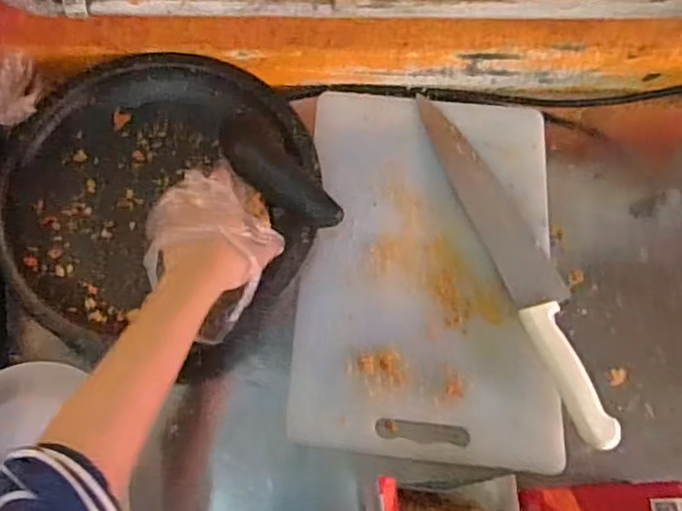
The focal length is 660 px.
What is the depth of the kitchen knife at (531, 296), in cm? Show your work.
Edges: (431, 100), (613, 451)
True size parallel to the image plane ~ 36.2 cm
Size in pixels = sqrt((613 - 431)**2 + (451 - 100)**2) = 395 px
Depth = focal length * true size / size in pixels = 660 * 36.2 / 395 = 60.5 cm
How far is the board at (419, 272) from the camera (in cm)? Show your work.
Edges: (412, 101), (412, 460)
True size parallel to the image plane ~ 33.5 cm
Size in pixels = 460 - 101 = 359 px
Depth = focal length * true size / size in pixels = 660 * 33.5 / 359 = 61.6 cm
